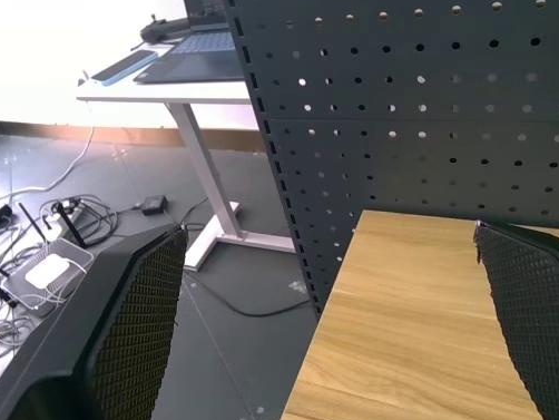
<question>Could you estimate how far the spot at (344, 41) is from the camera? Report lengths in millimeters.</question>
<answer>Roughly 333 millimeters.</answer>
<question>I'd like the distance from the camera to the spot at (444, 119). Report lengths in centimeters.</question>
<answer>Roughly 34 centimeters.</answer>
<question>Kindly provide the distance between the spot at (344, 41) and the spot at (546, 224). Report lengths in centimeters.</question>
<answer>Roughly 23 centimeters.</answer>
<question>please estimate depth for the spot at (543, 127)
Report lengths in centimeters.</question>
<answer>Roughly 31 centimeters.</answer>
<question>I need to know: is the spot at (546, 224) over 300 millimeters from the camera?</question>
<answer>Yes.</answer>
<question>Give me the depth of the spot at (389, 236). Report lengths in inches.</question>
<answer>Roughly 16 inches.</answer>
